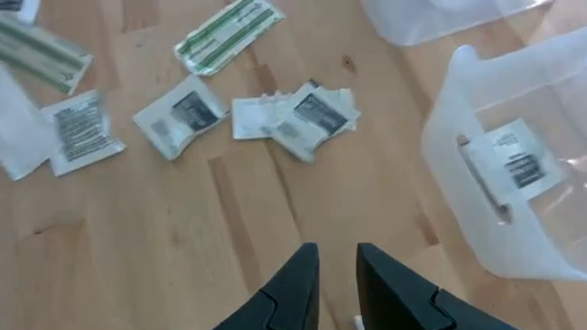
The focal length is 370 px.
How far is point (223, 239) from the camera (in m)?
0.244
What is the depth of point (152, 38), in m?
0.290
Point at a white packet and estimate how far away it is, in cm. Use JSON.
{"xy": [189, 110], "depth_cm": 26.9}
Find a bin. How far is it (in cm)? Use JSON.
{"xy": [578, 89], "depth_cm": 29.2}
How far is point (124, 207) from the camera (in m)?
0.247
